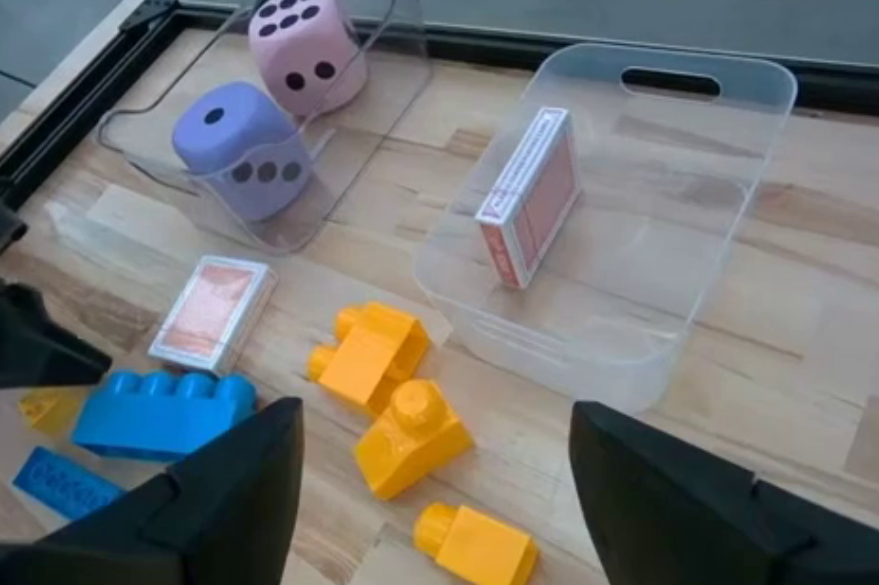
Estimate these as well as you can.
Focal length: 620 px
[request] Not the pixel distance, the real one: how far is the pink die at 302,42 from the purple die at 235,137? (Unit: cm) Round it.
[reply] Approximately 11 cm.
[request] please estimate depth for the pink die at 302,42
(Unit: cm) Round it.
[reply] 50 cm, roughly.
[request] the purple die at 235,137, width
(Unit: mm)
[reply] Around 104 mm across.
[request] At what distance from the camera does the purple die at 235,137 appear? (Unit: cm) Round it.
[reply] Around 45 cm.
